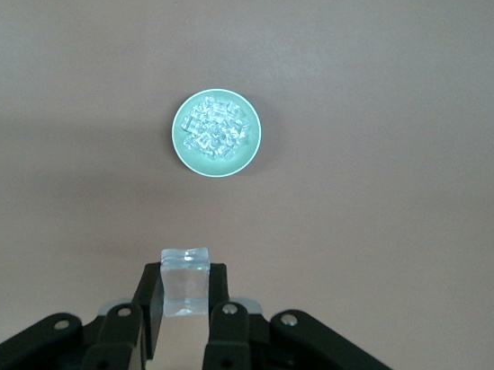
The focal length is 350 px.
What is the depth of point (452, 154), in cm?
57.5
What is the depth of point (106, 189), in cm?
59.9
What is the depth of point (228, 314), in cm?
11.3
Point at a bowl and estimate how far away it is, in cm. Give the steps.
Position in the image: (207, 167)
Edges: (172, 133), (260, 133)
Span in pixels = 260 − 172 = 88 px
Real span ≈ 13.6 cm
Depth = focal length × real span ÷ span in pixels = 350 × 13.6 ÷ 88 = 54.1 cm
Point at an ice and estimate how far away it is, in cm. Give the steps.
Position in the image: (184, 268)
Edges: (184, 250), (186, 315)
Span in pixels = √((186 − 184)² + (315 − 250)²) = 65 px
Real span ≈ 2.9 cm
Depth = focal length × real span ÷ span in pixels = 350 × 2.9 ÷ 65 = 15.6 cm
